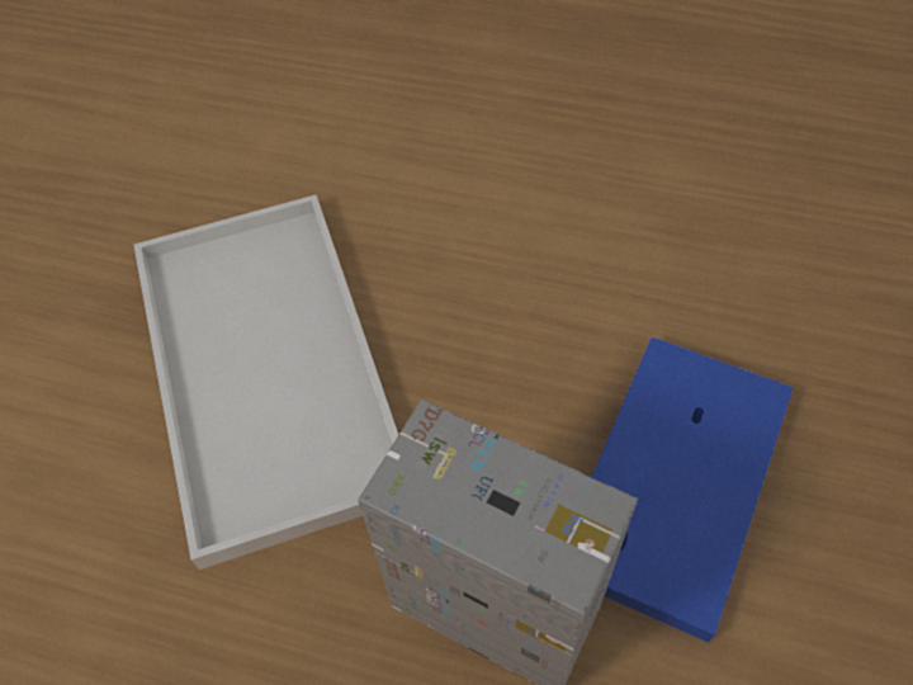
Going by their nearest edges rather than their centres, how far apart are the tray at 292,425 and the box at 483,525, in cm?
1.9

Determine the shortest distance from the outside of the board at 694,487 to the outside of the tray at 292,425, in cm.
7.7

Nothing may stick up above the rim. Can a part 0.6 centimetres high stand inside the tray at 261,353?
Yes.

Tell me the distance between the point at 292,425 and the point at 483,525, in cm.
19.5

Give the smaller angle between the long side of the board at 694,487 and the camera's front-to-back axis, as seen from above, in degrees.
29

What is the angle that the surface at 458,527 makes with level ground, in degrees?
0

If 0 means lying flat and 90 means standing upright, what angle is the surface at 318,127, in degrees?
0

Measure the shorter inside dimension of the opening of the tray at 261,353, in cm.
10.5

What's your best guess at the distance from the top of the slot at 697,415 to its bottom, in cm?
0.7

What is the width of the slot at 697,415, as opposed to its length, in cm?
0.5

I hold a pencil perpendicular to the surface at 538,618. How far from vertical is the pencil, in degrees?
90

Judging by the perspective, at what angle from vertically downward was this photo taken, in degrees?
33

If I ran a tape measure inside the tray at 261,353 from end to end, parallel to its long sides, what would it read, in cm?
19.9

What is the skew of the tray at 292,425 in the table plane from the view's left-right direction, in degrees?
71

